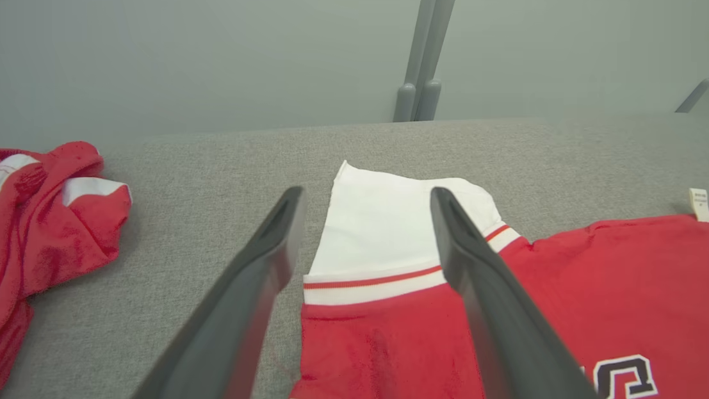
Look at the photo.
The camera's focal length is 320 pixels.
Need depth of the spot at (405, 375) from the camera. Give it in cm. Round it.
Around 17 centimeters
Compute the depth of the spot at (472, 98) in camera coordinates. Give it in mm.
Around 605 millimeters
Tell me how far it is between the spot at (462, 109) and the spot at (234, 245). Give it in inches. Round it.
Around 22 inches
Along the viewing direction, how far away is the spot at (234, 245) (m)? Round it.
Around 0.22 meters
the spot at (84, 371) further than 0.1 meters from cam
Yep
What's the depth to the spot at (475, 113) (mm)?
Around 639 millimeters
